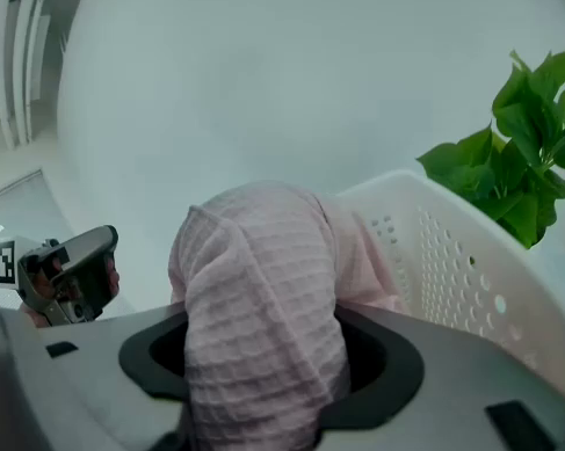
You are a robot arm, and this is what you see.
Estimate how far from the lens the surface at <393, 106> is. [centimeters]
30.8 centimeters

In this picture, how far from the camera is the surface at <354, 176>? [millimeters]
426 millimeters

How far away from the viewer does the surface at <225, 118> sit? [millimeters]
426 millimeters

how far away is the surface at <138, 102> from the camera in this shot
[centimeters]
45.0 centimeters

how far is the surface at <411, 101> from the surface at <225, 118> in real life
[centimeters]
47.3 centimeters

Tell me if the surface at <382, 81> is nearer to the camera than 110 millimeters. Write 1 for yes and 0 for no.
0

